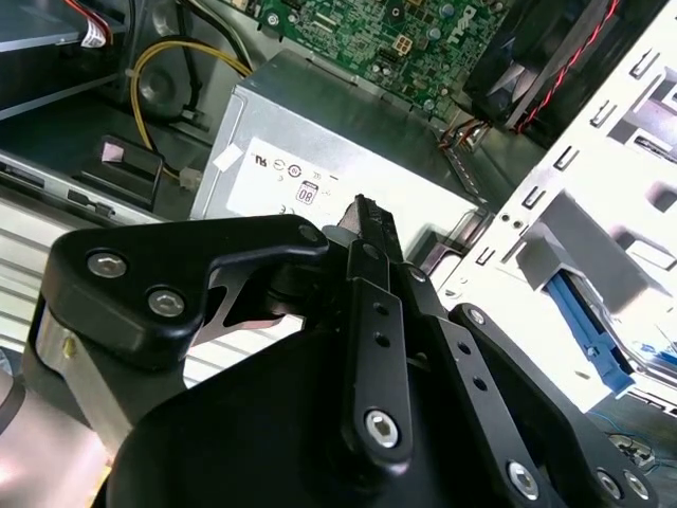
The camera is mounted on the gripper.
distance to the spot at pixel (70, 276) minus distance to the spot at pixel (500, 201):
-15.7 centimetres
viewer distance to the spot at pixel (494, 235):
20.9 centimetres
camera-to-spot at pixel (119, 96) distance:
32.4 centimetres
